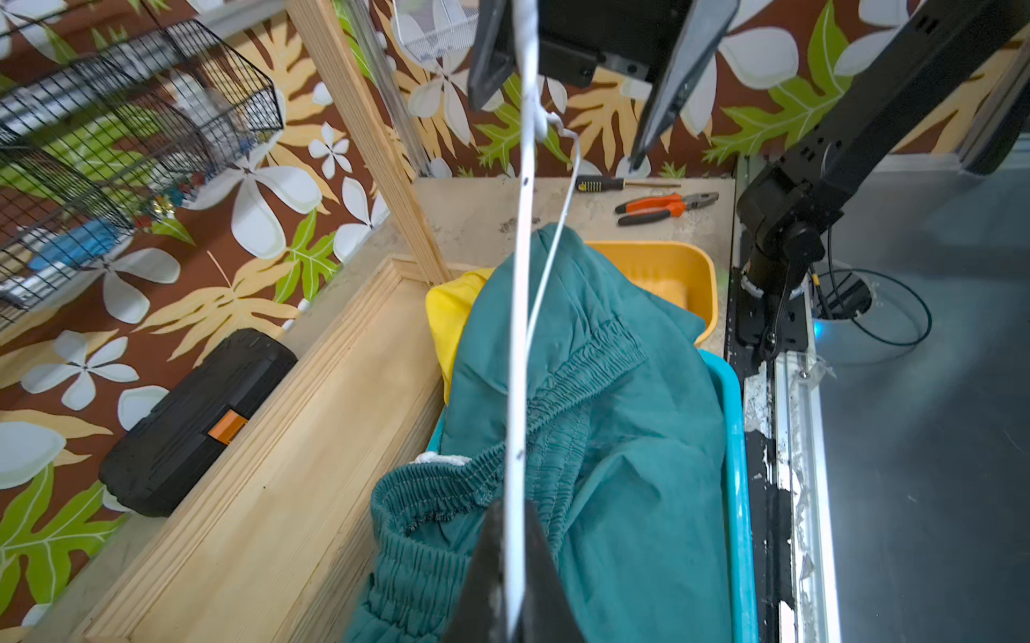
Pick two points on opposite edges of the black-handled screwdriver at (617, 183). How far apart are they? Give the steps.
Real size ≈ 18.6 cm
Endpoints: (576, 183), (677, 183)
Size in the image = 677 - 576 = 101 px
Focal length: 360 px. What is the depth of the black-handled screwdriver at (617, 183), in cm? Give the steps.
Depth = focal length * real size / size in the image = 360 * 18.6 / 101 = 66.3 cm
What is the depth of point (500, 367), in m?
0.318
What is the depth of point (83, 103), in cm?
42.2
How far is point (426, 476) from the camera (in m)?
0.254
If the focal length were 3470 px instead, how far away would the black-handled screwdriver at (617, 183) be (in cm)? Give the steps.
Depth = focal length * real size / size in the image = 3470 * 18.6 / 101 = 639.0 cm
